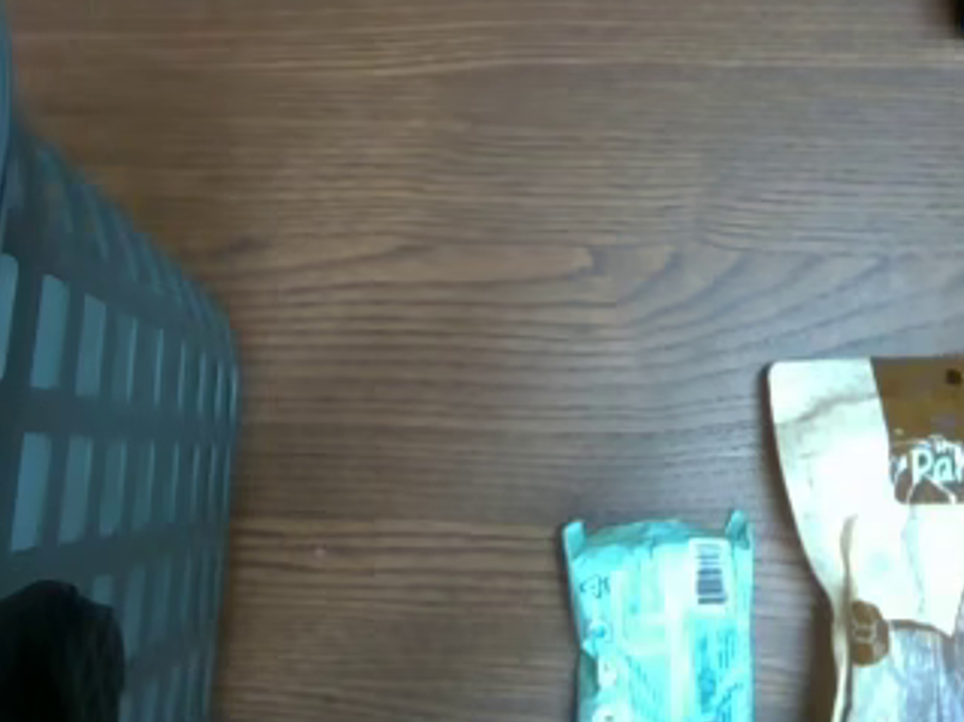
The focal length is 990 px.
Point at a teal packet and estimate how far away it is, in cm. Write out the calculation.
Position in the image: (660, 575)
Edges: (579, 684), (751, 675)
Apparent size = sqrt((751 - 579)^2 + (684 - 675)^2) = 172 px
Physical size ≈ 6.8 cm
Depth = focal length * physical size / apparent size = 990 * 6.8 / 172 = 39.1 cm
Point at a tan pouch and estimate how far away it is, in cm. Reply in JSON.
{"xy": [962, 457], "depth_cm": 39.0}
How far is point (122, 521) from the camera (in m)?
0.272
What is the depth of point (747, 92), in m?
0.454
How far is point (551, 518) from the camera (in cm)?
42.1
